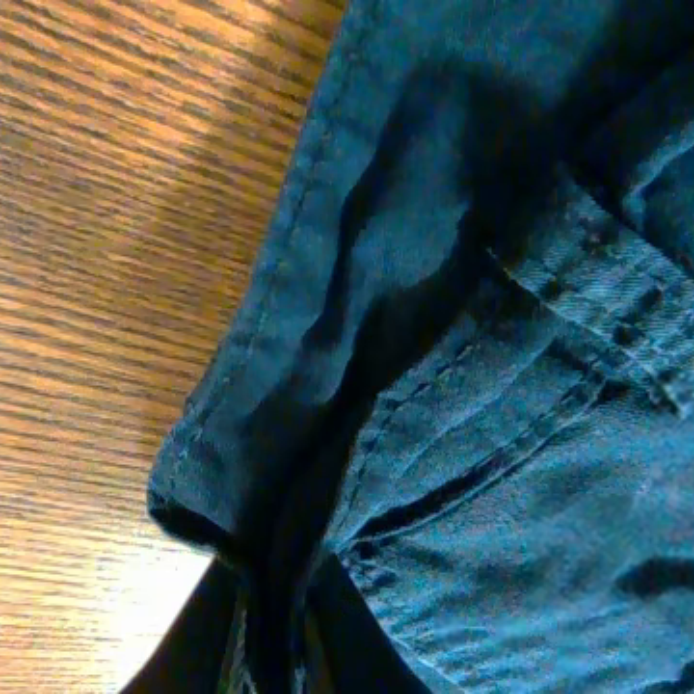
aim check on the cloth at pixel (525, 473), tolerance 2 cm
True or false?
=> False
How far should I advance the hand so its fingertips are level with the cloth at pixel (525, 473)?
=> Roughly 0.7 cm
